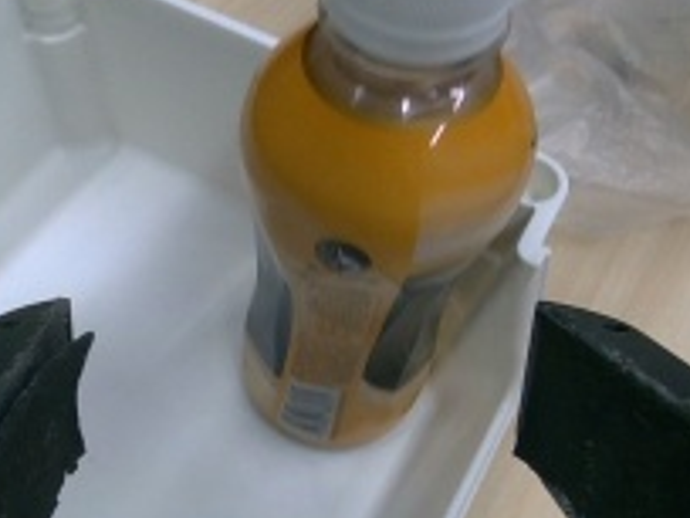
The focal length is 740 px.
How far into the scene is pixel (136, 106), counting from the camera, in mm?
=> Roughly 276 millimeters from the viewpoint.
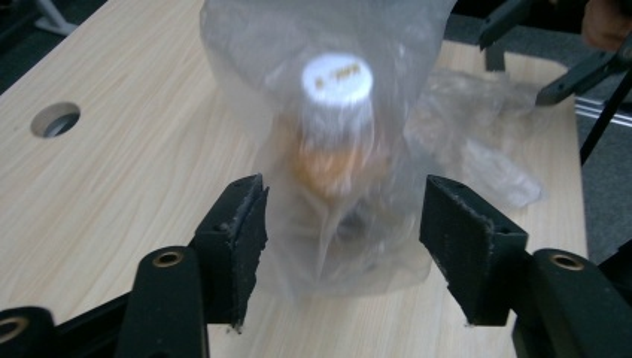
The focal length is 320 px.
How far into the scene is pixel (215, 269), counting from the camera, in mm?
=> Roughly 71 millimeters from the viewpoint.
